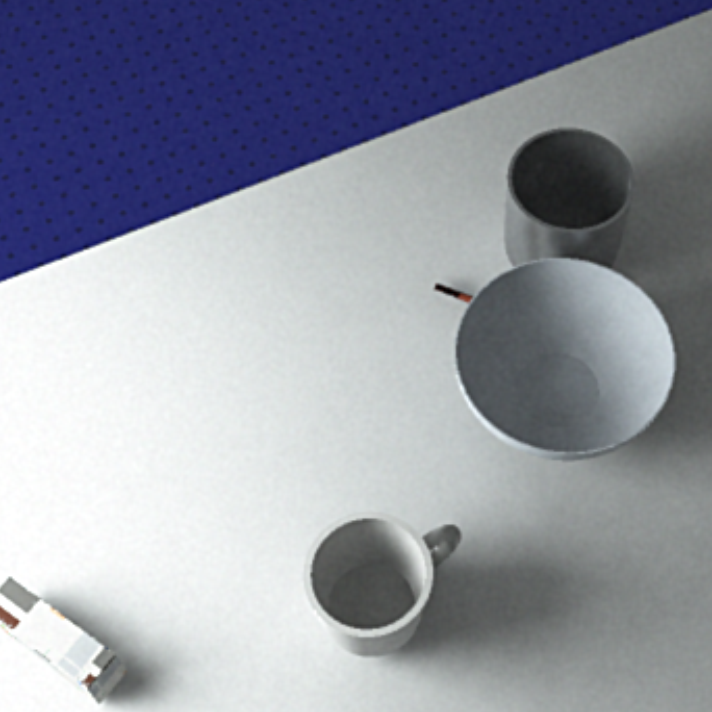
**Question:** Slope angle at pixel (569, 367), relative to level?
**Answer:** 1°.

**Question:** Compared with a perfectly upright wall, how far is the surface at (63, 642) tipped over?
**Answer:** 90°.

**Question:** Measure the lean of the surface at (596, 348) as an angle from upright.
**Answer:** 56°.

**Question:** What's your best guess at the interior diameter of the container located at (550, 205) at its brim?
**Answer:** 8.5cm.

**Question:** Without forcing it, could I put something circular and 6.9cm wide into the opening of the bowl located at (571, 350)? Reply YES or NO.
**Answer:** YES.

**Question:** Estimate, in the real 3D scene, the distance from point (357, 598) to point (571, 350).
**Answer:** 23.6cm.

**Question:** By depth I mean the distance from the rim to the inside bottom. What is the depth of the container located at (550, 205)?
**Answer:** 8.1cm.

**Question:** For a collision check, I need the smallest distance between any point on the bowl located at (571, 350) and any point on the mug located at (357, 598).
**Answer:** 6.6cm.

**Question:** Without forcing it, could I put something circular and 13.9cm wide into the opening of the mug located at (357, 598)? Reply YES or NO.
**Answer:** NO.

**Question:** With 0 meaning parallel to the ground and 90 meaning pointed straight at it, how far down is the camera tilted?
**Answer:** 62°.

